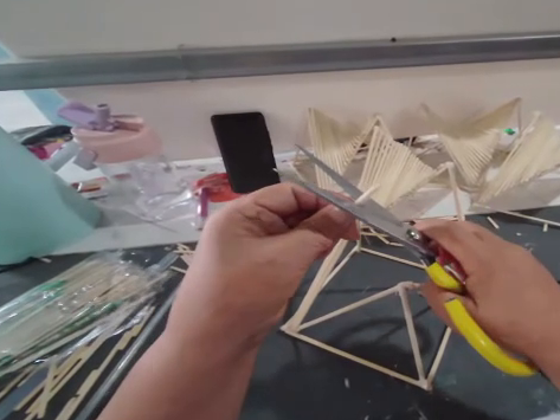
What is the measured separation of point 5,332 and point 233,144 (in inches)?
14.70

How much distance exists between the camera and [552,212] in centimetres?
46.0

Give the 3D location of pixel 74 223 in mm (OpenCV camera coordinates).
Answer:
(-259, 21, 614)

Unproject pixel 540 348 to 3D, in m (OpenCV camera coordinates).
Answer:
(0.143, 0.105, 0.184)

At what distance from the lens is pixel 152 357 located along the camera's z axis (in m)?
0.216

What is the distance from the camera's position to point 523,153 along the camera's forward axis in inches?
17.43

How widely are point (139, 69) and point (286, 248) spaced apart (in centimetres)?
40.7

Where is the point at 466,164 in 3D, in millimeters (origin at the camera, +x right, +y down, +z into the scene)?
(288, -94, 531)

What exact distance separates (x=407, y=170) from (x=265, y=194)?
31.4 centimetres

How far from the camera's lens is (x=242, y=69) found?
1.651 feet

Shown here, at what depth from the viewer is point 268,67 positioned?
20.52 inches

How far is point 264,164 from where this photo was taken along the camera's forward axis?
0.625m

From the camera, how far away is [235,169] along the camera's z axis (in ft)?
2.084

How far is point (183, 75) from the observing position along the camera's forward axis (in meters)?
0.476

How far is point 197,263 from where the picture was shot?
0.696 feet
